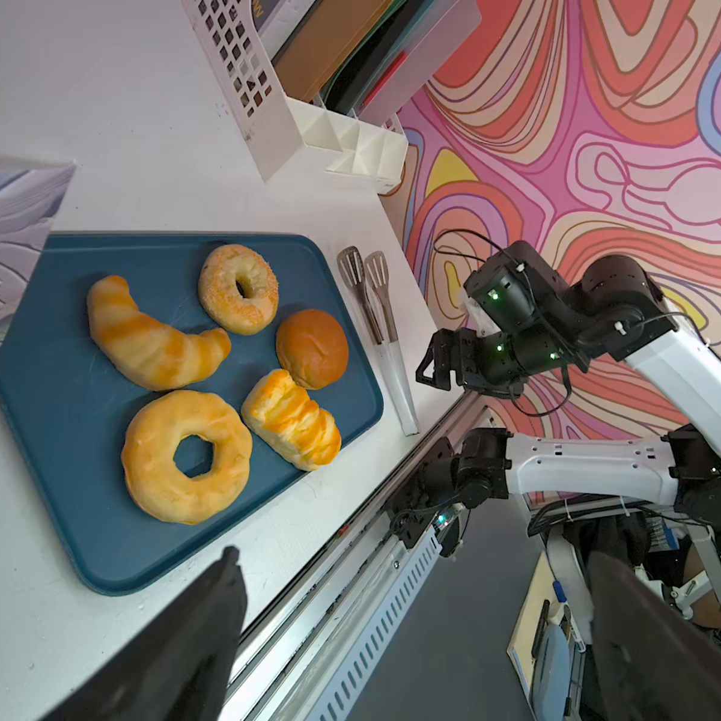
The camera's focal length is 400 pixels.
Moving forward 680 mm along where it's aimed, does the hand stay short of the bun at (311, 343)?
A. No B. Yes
A. No
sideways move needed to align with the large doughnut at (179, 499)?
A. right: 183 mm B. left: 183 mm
B. left: 183 mm
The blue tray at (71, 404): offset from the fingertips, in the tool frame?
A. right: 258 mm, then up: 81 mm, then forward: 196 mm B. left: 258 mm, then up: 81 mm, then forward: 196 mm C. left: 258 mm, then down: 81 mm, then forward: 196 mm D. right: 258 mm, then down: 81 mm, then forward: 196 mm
C. left: 258 mm, then down: 81 mm, then forward: 196 mm
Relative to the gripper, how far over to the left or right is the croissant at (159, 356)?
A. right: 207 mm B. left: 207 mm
B. left: 207 mm
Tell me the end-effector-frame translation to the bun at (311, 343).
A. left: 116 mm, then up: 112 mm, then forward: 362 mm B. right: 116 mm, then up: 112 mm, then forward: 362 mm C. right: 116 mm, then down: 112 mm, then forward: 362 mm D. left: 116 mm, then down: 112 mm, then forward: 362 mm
D. left: 116 mm, then down: 112 mm, then forward: 362 mm
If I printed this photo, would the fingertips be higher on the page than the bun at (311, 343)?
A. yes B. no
B. no
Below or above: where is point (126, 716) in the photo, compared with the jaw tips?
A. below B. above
A. below
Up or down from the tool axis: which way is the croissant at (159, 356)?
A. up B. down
B. down
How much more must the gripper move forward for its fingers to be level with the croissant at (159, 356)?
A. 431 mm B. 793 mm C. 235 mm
C. 235 mm
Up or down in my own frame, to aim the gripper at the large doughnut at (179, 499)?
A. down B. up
A. down
